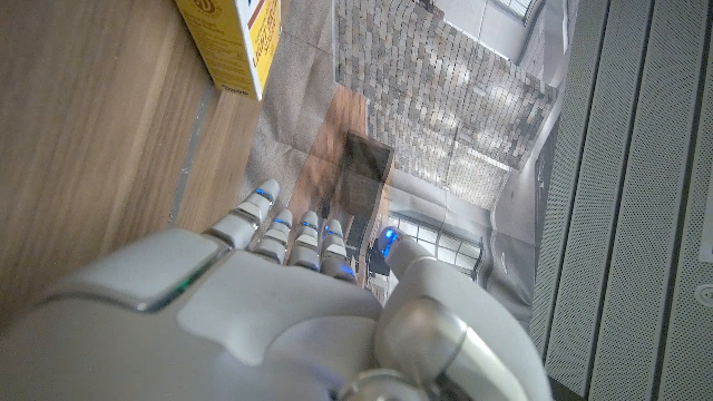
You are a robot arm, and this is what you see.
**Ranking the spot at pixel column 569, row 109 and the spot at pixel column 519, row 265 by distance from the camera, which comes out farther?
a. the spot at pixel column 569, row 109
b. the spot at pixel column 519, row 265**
a.

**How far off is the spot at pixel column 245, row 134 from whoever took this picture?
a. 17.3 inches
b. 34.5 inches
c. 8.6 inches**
a.

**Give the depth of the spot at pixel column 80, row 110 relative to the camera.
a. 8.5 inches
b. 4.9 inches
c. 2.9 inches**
b.

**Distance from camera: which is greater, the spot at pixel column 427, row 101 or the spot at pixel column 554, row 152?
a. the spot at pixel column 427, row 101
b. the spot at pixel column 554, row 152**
b.

